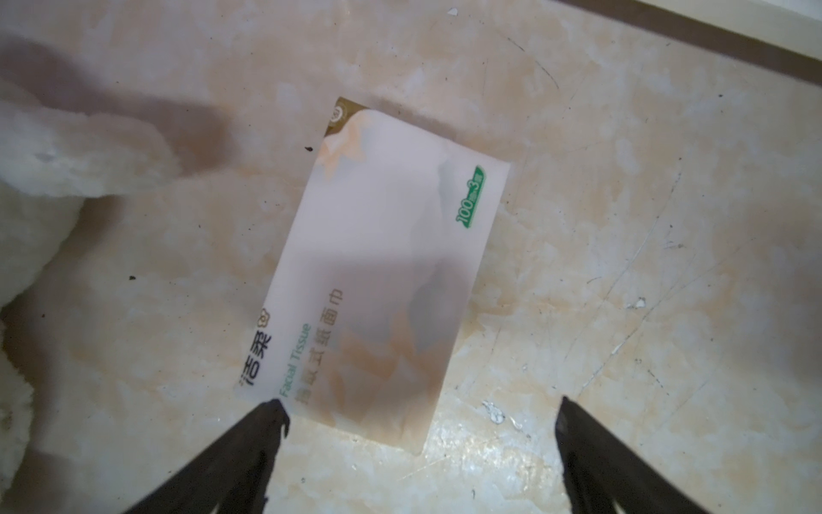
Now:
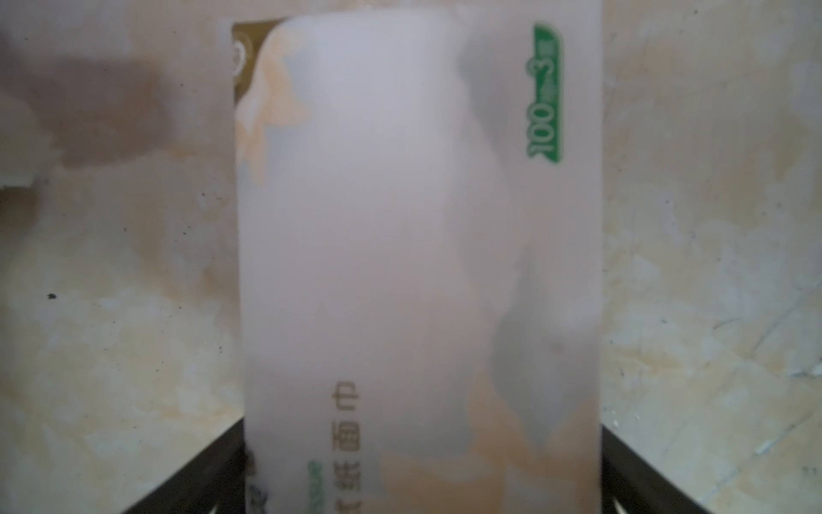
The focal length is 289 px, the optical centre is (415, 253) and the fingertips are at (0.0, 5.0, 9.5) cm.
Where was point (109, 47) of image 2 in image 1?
[191, 93]
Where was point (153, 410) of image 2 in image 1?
[219, 361]
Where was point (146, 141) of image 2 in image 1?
[218, 162]
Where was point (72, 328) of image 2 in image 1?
[150, 302]
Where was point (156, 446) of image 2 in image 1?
[220, 389]
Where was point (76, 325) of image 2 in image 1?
[154, 299]
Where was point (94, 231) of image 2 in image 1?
[172, 227]
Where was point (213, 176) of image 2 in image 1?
[274, 189]
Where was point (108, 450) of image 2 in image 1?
[179, 395]
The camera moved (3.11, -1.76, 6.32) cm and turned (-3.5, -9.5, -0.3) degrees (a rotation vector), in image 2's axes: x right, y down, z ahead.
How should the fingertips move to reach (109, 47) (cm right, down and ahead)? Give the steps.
Same point in image 1: (191, 93)
Lens distortion: small
With the camera's turn undone = (191, 93) rotated by (3.5, 9.5, 0.3) degrees = (254, 87)
Shift in x = 254 − 109 = 145 px
Pixels from centre = 254 − 415 = -161 px
Depth = (focal length × move right − pixels from centre × move ahead) / shift = (289 × 3.11 − (-161) × 6.32) / 145 = (898.79 − (-1017.52)) / 145 = 1916.31 / 145 = 13.2 cm
Right of the camera ≈ -14.0 cm
Down from the camera ≈ -8.9 cm
Offset = (right, down, depth) − fingertips = (-14.0, -8.9, 13.2) − (0.0, 5.0, 9.5) = (-14.0, -13.9, 3.7) cm
Would closing now pinch that exact spot? no
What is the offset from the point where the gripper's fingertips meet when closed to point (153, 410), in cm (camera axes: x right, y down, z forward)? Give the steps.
Same point in image 1: (219, 361)
Lens distortion: small
With the camera's turn undone = (219, 361) rotated by (3.5, 9.5, 0.3) degrees = (285, 332)
Shift in x = 285 − 153 = 132 px
Pixels from centre = 285 − 415 = -130 px
Depth = (focal length × move right − pixels from centre × move ahead) / shift = (289 × 3.11 − (-130) × 6.32) / 132 = (898.79 − (-821.6)) / 132 = 1720.39 / 132 = 13.0 cm
Right of the camera ≈ -11.8 cm
Down from the camera ≈ 6.6 cm
Offset = (right, down, depth) − fingertips = (-11.8, 6.6, 13.0) − (0.0, 5.0, 9.5) = (-11.8, 1.6, 3.5) cm
Would closing now pinch that exact spot? no
